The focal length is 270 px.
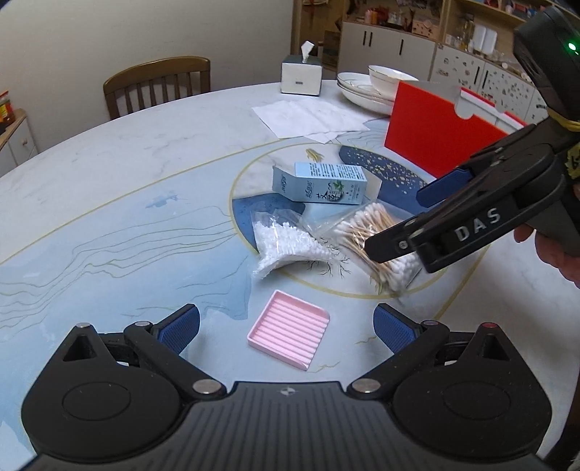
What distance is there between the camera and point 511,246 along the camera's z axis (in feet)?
0.811

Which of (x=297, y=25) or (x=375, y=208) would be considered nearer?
(x=375, y=208)

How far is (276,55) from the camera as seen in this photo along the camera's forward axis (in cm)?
115.0

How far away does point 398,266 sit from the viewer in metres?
0.192

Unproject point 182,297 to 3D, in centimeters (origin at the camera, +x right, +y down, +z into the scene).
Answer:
(-7.7, 4.1, 18.6)

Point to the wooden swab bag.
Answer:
[366, 236]

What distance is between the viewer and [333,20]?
2.060 metres

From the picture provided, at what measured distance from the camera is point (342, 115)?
452 millimetres

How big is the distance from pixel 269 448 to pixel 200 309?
152 millimetres

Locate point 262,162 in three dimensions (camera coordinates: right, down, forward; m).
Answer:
(-0.029, -0.095, 0.319)

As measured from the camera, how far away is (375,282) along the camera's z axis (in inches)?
8.12

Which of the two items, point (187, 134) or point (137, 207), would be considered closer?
point (137, 207)

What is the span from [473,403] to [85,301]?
0.246 meters

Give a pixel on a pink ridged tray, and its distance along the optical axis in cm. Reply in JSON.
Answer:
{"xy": [288, 338], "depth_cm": 16.7}

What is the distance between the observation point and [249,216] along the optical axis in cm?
25.0

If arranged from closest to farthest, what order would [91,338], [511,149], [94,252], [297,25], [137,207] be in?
[91,338] → [511,149] → [94,252] → [137,207] → [297,25]

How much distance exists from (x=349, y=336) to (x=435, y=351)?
0.337 ft

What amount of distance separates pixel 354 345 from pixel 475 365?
11.7 cm

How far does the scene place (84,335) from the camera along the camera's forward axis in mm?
73
